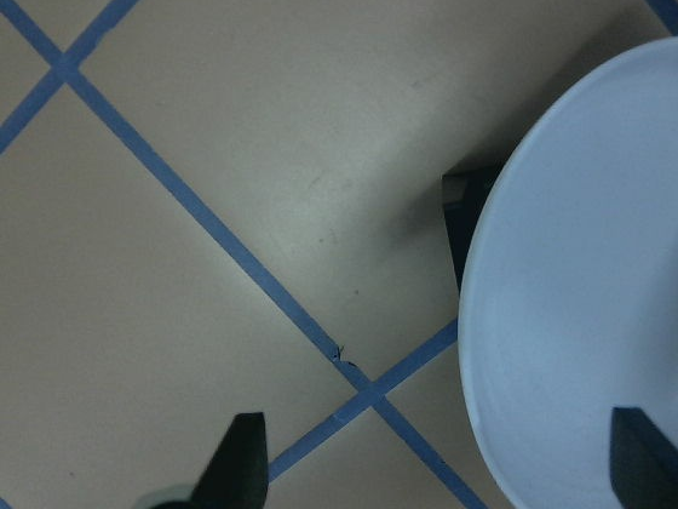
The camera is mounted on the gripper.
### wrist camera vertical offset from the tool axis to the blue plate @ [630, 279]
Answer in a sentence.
To line the gripper up with the blue plate @ [630, 279] in its own frame, it must move 2.0 cm up.

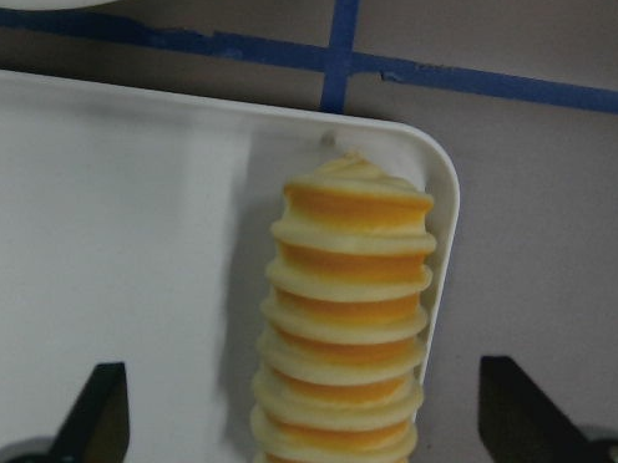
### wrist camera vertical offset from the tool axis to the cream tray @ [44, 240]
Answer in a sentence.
To line the gripper up with the cream tray @ [44, 240] in its own frame, it must move 2.0 cm up.

